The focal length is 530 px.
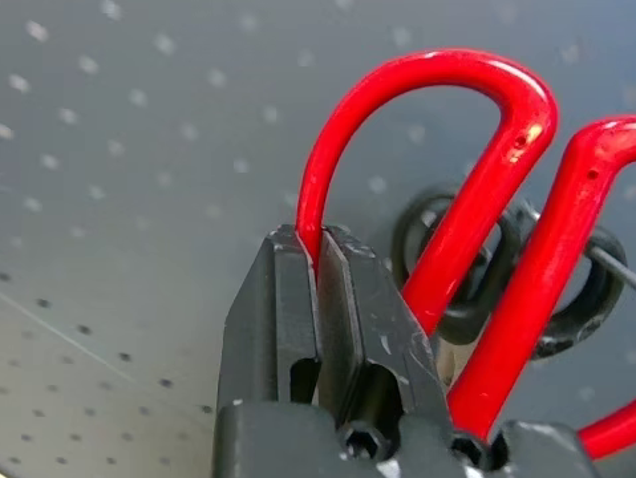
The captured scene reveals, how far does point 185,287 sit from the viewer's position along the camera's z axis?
22.9 centimetres

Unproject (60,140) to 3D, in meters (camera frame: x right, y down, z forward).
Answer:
(-0.106, -0.041, 0.206)

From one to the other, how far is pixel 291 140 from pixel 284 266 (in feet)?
0.333

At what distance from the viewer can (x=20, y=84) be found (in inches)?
7.79

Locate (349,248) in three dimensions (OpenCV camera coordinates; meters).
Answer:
(0.006, 0.002, 0.106)

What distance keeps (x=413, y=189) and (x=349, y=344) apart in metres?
0.120

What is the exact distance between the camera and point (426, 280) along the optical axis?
0.103 metres

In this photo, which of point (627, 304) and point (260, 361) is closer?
point (260, 361)

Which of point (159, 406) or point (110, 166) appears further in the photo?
point (159, 406)

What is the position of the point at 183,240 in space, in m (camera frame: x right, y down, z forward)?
(-0.057, 0.001, 0.218)

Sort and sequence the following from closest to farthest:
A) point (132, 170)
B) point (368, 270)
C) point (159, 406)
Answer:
point (368, 270) → point (132, 170) → point (159, 406)

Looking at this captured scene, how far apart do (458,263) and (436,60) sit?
0.038 m

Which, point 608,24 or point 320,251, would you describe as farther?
point 608,24

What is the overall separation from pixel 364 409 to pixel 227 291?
0.153 metres

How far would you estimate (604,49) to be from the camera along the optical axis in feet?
0.537

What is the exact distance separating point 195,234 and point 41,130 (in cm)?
7.7

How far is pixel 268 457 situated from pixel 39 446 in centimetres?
29.9

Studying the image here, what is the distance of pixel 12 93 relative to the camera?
7.88 inches

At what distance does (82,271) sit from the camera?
23.4 centimetres

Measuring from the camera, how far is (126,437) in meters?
0.277

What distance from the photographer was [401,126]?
183 mm

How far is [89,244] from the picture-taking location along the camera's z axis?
22.7cm

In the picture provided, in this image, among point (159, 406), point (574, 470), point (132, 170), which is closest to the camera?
point (574, 470)
